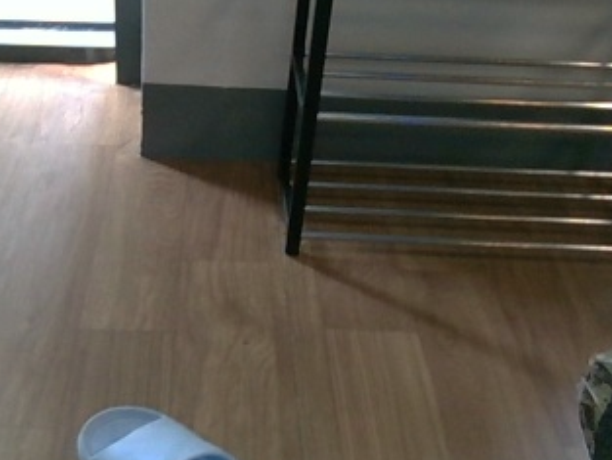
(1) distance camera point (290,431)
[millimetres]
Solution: 740 millimeters
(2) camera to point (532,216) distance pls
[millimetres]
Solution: 1095 millimeters
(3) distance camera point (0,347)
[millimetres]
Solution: 779 millimeters
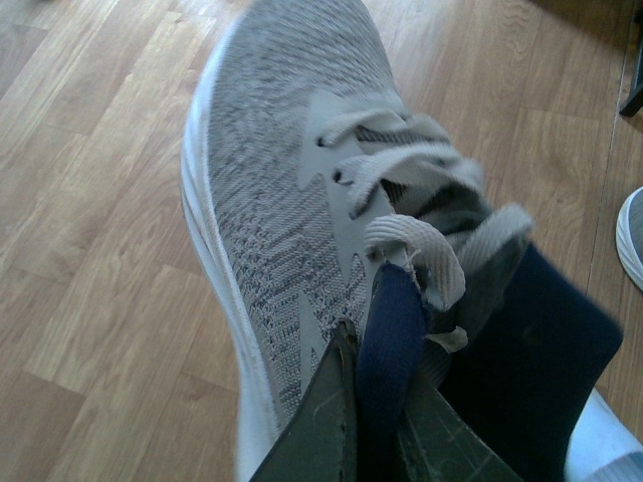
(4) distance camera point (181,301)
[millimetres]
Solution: 575 millimeters
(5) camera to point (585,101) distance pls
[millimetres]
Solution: 620 millimeters
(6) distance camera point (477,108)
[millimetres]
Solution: 634 millimeters
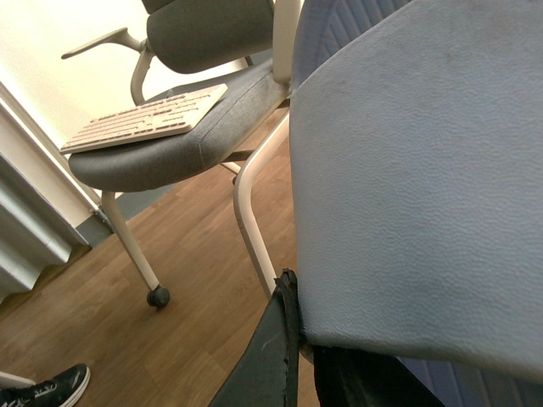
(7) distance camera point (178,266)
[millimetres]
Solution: 1132 millimeters
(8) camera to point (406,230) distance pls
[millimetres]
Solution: 60 millimeters
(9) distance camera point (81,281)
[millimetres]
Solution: 1304 millimeters
